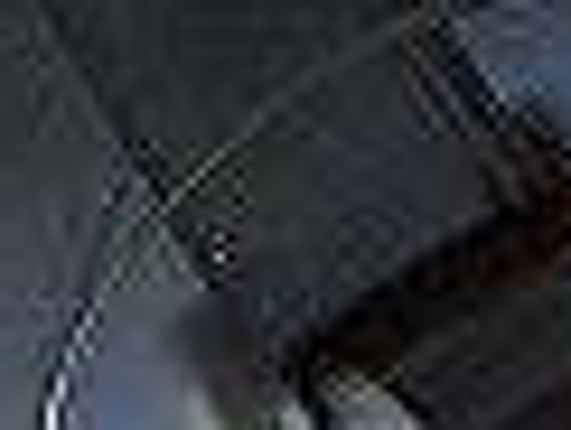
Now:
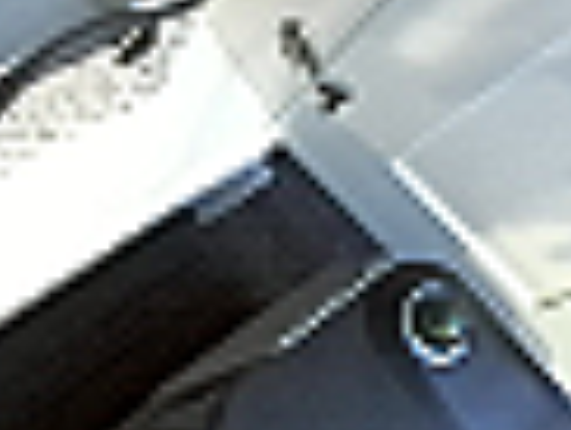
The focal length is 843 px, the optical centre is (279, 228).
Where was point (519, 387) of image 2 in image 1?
out of view
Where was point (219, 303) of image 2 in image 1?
out of view
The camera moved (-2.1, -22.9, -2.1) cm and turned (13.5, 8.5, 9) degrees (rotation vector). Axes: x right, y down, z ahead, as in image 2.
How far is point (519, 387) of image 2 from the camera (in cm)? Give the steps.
Same point in image 1: out of view, so can't triangulate
Estimated depth ≈ 62.4 cm
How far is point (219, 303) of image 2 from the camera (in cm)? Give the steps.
Same point in image 1: out of view, so can't triangulate
Estimated depth ≈ 86.0 cm
